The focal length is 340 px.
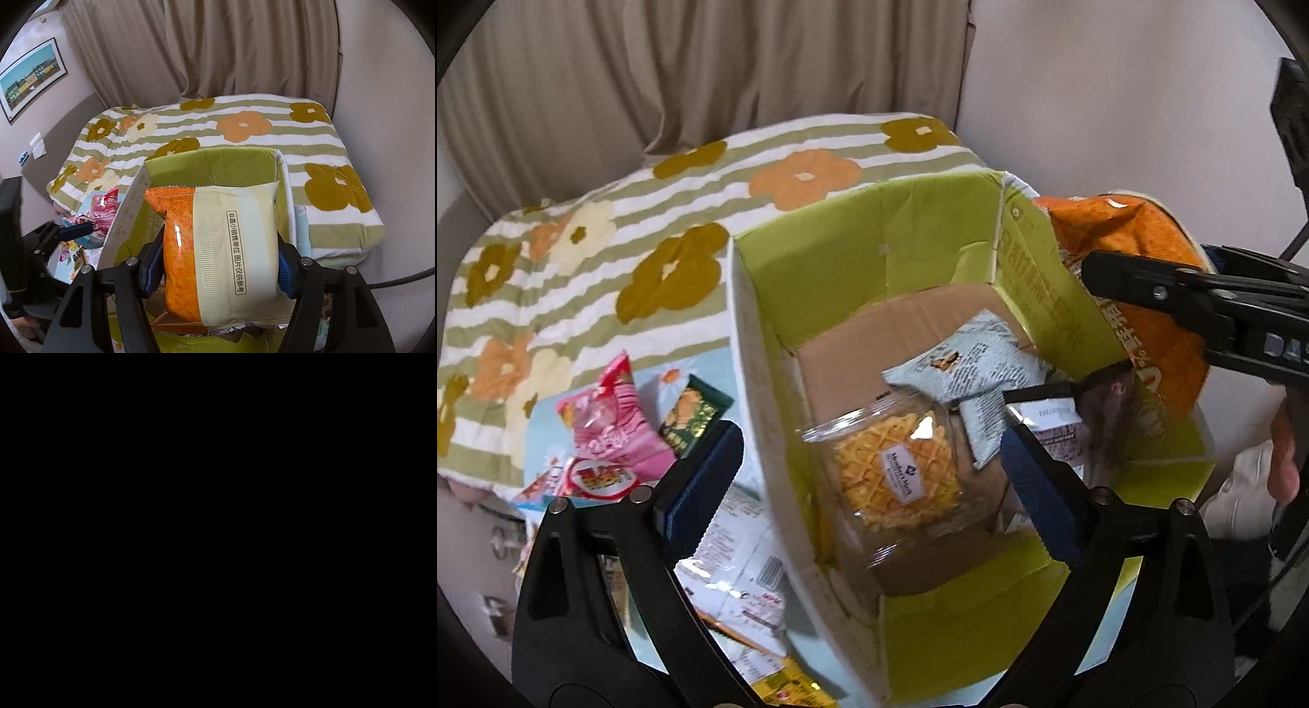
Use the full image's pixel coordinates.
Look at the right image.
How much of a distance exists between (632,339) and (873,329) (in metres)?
0.496

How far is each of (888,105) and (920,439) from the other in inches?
52.78

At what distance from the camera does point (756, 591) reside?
0.146 m

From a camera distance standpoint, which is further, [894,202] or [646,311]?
[646,311]

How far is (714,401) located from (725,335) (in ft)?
0.939

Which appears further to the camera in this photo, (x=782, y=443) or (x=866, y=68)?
(x=866, y=68)

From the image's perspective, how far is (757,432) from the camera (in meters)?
0.149

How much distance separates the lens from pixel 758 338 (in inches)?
8.60

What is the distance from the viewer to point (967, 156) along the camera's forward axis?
2.723 ft

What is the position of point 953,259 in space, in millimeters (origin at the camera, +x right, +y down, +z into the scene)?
(83, -78, 335)

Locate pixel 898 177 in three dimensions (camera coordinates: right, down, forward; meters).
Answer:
(0.063, -0.395, 0.786)

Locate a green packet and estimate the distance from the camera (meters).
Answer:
(693, 419), 0.270 meters

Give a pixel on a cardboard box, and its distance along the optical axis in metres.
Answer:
(819, 262), 0.269 metres

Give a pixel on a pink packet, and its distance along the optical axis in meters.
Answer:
(606, 419), 0.217 meters

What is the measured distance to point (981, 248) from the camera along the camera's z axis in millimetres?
331

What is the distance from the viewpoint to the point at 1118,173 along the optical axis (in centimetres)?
56.1

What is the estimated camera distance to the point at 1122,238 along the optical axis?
0.322ft

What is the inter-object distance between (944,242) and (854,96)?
1.159 meters

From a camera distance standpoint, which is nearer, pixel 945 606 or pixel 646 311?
pixel 945 606

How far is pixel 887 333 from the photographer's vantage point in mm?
321
